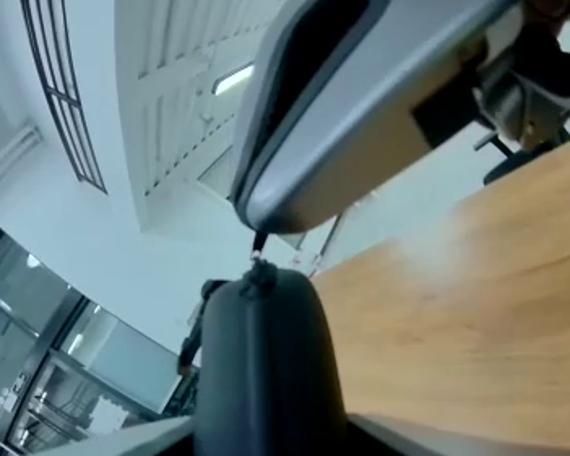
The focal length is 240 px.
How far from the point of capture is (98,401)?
203.1 centimetres

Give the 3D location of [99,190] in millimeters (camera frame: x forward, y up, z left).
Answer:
(2937, 645, 2504)

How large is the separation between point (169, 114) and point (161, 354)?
2932 mm

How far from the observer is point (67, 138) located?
88.24 inches

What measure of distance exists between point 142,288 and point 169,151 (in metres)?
1.808

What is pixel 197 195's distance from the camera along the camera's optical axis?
11.669ft

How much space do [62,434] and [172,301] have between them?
2362 millimetres

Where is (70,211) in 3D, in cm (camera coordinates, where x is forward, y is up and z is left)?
(266.4, 38.4, 281.3)

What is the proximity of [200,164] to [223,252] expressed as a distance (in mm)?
1504

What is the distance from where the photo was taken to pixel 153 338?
2510 mm

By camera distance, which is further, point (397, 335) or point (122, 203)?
point (122, 203)

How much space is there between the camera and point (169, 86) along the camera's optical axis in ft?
6.452

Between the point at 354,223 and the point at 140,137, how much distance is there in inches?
126.10

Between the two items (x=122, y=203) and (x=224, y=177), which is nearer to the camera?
(x=122, y=203)

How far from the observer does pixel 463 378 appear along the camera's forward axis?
0.826 feet

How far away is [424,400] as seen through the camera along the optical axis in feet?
0.899

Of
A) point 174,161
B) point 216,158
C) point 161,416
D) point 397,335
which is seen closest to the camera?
point 397,335

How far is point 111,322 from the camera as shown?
2590 mm

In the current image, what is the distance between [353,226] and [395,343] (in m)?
3.682

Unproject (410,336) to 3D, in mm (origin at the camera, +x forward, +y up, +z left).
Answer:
(389, -186, -232)

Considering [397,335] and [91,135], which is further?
[91,135]

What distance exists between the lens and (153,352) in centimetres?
263.5

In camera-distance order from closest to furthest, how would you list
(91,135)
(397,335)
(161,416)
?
(397,335), (91,135), (161,416)
